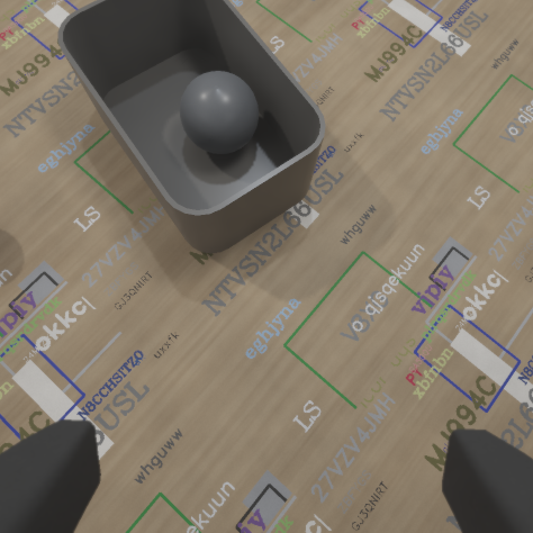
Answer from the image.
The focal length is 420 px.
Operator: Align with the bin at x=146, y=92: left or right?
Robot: left
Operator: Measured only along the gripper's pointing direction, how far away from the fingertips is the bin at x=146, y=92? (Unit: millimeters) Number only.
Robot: 290
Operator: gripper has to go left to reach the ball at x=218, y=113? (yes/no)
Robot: Yes.
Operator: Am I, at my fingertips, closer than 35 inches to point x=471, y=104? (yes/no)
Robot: Yes.
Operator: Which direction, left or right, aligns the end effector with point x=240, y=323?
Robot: left
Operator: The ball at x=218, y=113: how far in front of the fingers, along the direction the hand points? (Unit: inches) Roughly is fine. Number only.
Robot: 9
